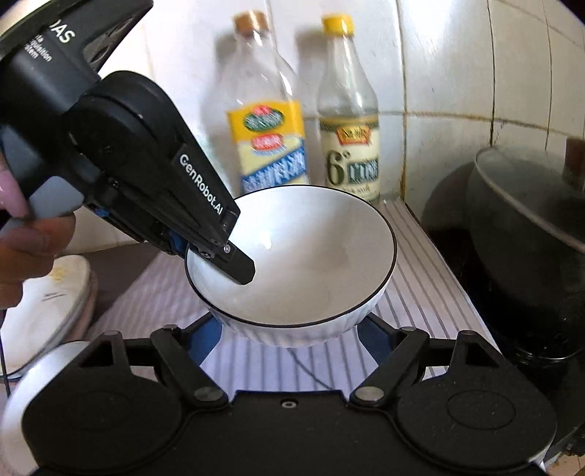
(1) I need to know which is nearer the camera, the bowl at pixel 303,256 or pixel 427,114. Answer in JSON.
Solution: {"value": "bowl at pixel 303,256"}
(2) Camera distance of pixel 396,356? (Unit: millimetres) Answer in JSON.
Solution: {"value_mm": 73}
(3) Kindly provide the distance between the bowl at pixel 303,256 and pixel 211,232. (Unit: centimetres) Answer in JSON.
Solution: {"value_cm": 8}
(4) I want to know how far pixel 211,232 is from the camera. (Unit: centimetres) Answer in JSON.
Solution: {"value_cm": 11}
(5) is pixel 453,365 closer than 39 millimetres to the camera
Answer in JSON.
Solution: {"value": false}
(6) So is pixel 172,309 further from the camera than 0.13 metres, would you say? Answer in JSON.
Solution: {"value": true}
